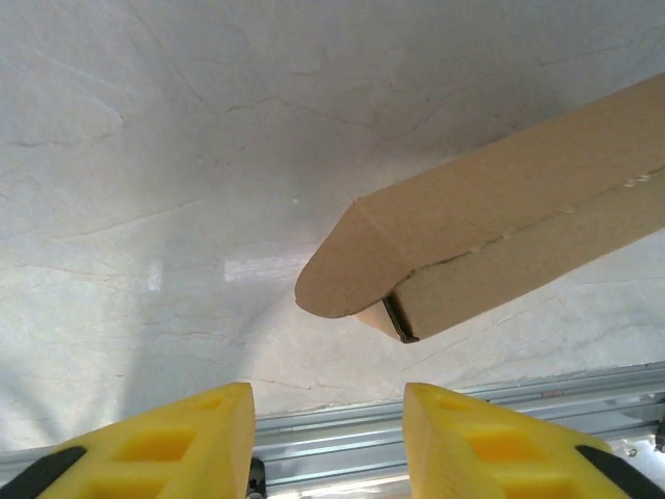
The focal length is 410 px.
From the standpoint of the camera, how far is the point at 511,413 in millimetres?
74

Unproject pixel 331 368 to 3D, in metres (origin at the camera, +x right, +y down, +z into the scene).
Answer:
(0.004, 0.090, 0.312)

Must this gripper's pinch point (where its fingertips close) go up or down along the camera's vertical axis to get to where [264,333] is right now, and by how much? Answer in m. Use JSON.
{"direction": "down", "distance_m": 0.023}

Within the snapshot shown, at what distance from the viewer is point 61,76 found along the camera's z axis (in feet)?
0.674

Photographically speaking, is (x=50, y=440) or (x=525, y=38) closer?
(x=525, y=38)

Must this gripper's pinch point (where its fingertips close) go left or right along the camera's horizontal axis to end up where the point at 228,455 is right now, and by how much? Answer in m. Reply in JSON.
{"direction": "left", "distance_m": 0.018}

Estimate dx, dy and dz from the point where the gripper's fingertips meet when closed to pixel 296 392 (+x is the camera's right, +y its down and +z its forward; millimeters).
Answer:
(-24, 74, 222)

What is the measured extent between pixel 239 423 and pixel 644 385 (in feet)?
1.514

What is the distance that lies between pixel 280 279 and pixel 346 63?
139 millimetres

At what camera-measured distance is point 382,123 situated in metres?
0.246

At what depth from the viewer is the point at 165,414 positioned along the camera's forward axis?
0.074m

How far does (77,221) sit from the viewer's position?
235 millimetres

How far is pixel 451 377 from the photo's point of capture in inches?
13.36

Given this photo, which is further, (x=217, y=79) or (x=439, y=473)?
(x=217, y=79)

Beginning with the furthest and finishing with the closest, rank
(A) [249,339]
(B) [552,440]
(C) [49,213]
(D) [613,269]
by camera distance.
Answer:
(D) [613,269]
(A) [249,339]
(C) [49,213]
(B) [552,440]

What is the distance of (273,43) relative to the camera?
218mm

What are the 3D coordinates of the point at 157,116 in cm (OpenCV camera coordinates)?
(-9.2, -7.3, 22.1)

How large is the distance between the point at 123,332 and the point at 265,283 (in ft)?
0.324

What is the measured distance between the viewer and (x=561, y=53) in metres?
0.249

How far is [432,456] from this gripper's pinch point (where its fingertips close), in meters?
0.028

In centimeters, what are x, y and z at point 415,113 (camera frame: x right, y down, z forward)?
(5.4, -8.3, 24.7)

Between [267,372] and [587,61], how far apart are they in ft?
0.981

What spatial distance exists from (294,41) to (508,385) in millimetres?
321

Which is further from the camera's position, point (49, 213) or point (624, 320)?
point (624, 320)

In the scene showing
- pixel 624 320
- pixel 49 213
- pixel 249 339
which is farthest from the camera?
pixel 624 320

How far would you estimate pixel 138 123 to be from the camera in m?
0.221

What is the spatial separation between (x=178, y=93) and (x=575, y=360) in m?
0.379
